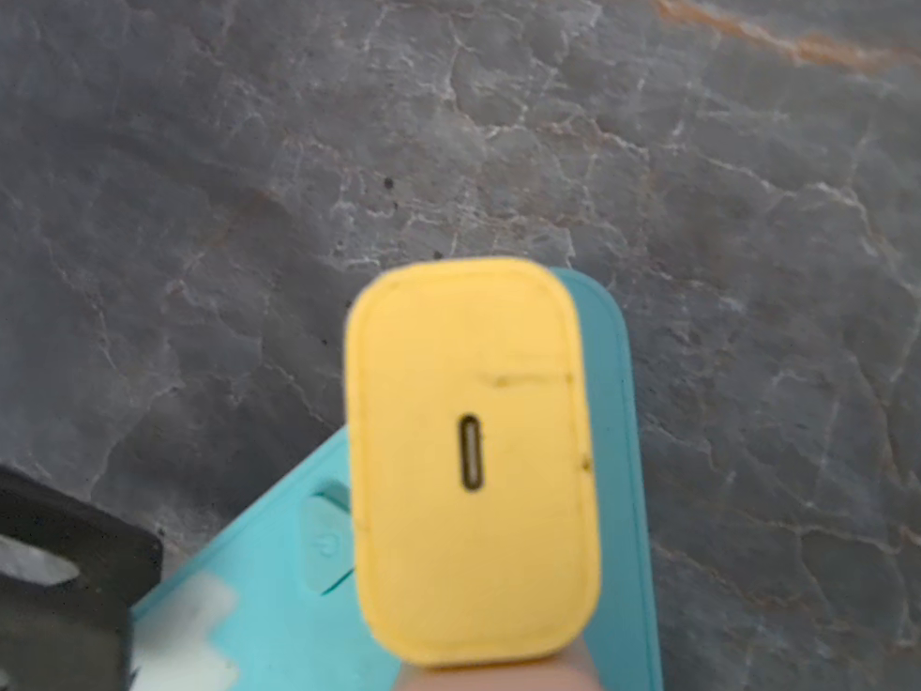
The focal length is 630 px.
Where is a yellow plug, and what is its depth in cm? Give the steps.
Pixel: (466, 391)
Endpoints: (351, 471), (591, 453)
Apparent size = sqrt((591 - 351)^2 + (471 - 453)^2) = 241 px
Physical size: about 2.7 cm
Distance from the camera = focal length * physical size / apparent size = 630 * 2.7 / 241 = 7.1 cm
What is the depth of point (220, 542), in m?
0.113
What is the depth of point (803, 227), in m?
0.137
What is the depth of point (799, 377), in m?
0.134
